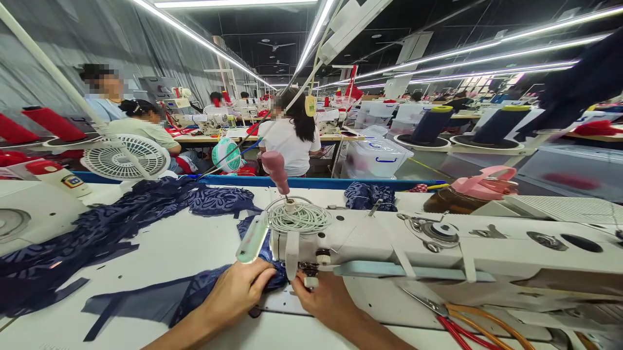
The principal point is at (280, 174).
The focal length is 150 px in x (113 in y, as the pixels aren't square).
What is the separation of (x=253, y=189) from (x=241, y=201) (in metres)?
0.103

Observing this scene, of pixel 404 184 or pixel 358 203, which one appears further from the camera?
pixel 404 184

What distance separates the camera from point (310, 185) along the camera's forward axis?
69.5 cm

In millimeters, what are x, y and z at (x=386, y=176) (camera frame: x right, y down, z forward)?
(1029, 25, 1483)

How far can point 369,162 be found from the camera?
138.0 cm

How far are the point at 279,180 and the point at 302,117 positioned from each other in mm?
894

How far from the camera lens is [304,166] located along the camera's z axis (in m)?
1.119

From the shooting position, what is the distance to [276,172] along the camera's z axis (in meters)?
0.143

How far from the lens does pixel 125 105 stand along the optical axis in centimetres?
102.4

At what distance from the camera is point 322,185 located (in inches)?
27.61

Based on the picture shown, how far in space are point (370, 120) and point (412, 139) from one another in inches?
170.82

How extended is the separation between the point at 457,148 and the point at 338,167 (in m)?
1.730

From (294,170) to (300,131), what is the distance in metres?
0.360

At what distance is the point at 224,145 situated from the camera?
1101 mm

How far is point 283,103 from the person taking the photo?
87.3cm

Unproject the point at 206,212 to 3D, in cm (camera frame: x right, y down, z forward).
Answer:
(-23.5, 16.3, 49.1)

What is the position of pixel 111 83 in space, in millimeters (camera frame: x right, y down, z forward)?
(-1342, -960, 1219)

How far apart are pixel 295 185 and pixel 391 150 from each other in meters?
1.084

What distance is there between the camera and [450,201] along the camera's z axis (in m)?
0.449
